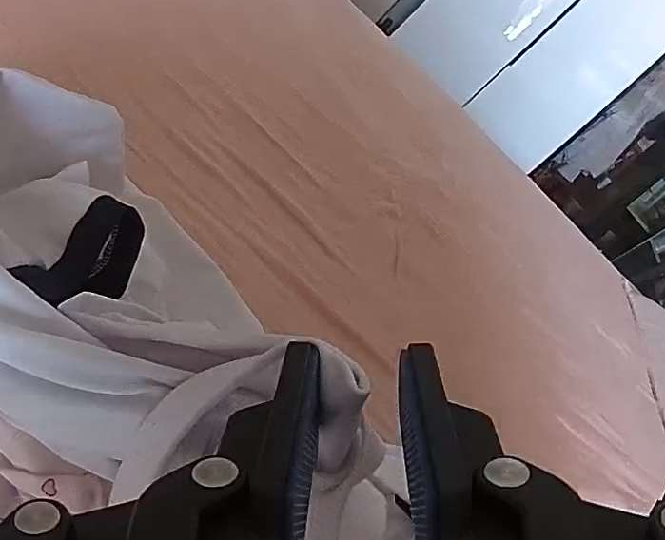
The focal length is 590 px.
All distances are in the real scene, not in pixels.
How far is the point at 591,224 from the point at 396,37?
114.8 cm

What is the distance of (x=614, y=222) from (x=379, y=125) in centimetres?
180.2

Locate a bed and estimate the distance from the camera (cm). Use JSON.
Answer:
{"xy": [270, 87], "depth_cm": 79.0}

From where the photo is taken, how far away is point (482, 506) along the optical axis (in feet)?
0.260

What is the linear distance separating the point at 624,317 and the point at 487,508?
148.6 centimetres

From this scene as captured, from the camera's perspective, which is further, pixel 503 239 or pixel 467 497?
pixel 503 239

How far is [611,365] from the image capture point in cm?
109.0

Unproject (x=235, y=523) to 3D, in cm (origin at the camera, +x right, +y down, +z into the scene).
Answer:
(-1.3, 3.5, 7.7)

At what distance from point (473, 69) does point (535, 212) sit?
3.208 feet

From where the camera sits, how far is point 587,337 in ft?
3.546

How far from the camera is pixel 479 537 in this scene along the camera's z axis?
0.244ft

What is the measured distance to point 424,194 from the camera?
0.940m

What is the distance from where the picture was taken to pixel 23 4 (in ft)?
1.698

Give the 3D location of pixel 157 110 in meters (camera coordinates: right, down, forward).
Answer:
(-0.181, -0.161, 0.585)

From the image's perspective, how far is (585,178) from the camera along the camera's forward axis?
2293mm

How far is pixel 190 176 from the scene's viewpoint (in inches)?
22.17

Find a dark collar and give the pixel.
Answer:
(100,245)

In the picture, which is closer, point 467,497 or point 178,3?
point 467,497

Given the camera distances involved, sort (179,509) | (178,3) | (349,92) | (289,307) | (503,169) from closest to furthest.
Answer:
(179,509)
(289,307)
(178,3)
(349,92)
(503,169)
